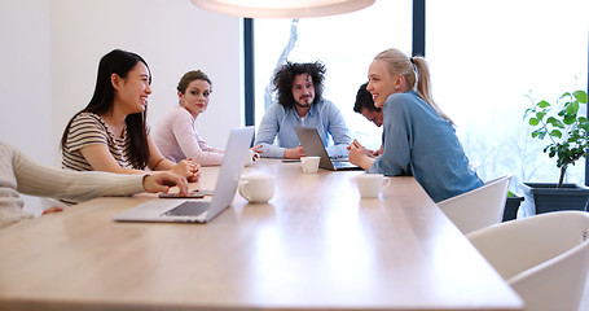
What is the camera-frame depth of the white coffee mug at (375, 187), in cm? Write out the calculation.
Edges: (356, 181), (390, 181)
Physical size across the line of sight ≈ 10.1 cm
Size in pixels = 390 − 356 = 34 px
Focal length ≈ 590 px
Distance from the camera = focal length × physical size / size in pixels = 590 × 10.1 / 34 = 175.3 cm
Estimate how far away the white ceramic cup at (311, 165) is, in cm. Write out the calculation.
Edges: (300, 161), (320, 161)
Physical size across the line of sight ≈ 8.5 cm
Size in pixels = 320 − 300 = 20 px
Distance from the camera = focal length × physical size / size in pixels = 590 × 8.5 / 20 = 250.8 cm
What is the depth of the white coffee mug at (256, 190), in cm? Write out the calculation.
Edges: (237, 188), (275, 188)
Physical size across the line of sight ≈ 10.3 cm
Size in pixels = 275 − 237 = 38 px
Distance from the camera = focal length × physical size / size in pixels = 590 × 10.3 / 38 = 159.9 cm
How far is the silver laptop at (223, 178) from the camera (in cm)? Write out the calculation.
Edges: (124, 221), (253, 126)
Physical size across the line of sight ≈ 39.3 cm
Size in pixels = √((253 − 124)² + (221 − 126)²) = 160 px
Distance from the camera = focal length × physical size / size in pixels = 590 × 39.3 / 160 = 144.9 cm
